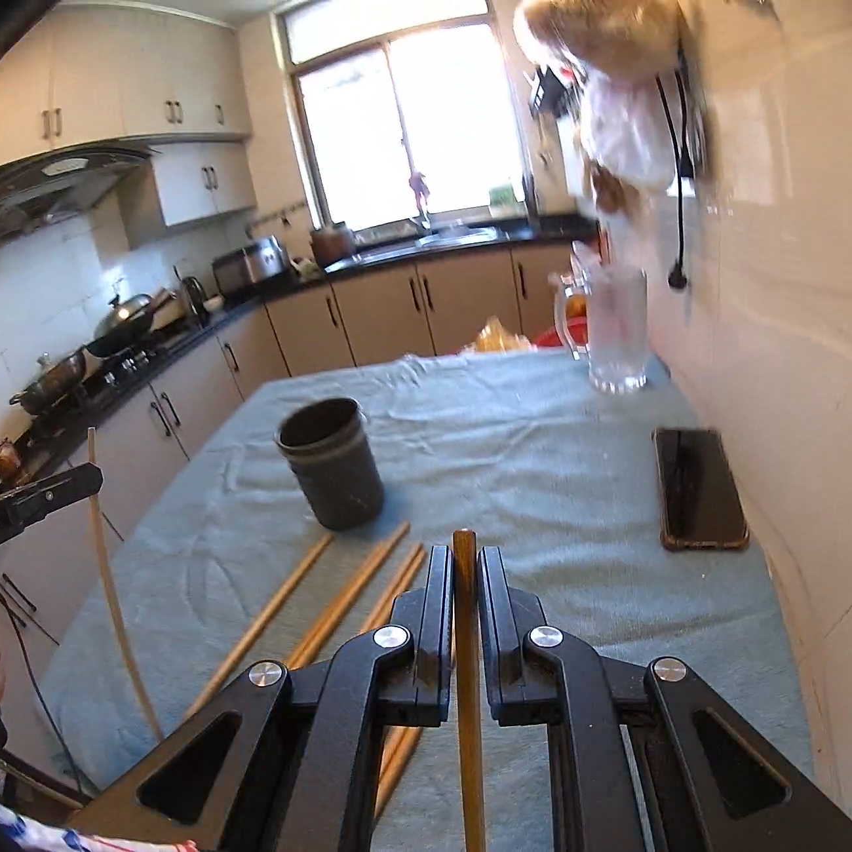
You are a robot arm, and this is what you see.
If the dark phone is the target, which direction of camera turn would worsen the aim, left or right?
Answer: Left.
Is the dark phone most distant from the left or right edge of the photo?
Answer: Left.
